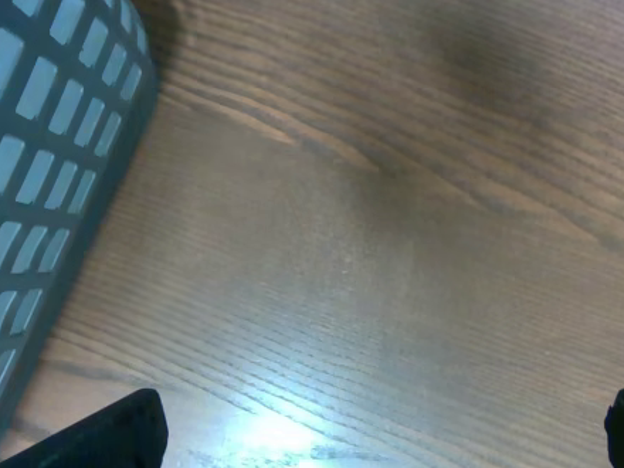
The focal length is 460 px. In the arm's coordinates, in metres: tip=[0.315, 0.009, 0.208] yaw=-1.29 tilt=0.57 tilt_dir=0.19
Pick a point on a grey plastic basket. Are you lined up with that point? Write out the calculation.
Grey plastic basket: at (40, 73)
Where the gripper would land: (359, 337)
Gap right in the picture: about -0.141 m
Gap up in the picture: about 0.119 m
Picture right, in the arm's axes = (cos(yaw), sin(yaw)) = (cos(-1.29), sin(-1.29)) = (0.277, -0.961)
Picture up, in the arm's axes = (-sin(yaw), cos(yaw)) = (0.961, 0.277)
Move = gap right * picture right + gap up * picture up = -0.141 * (0.277, -0.961) + 0.119 * (0.961, 0.277) = (0.075, 0.168) m
Goal = tip + move = (0.315, 0.009) + (0.075, 0.168) = (0.390, 0.177) m
Distance to move = sqrt(0.075^2 + 0.168^2) = 0.184 m
Lined up (within 0.02 m)? 0.184 >= 0.02, so no
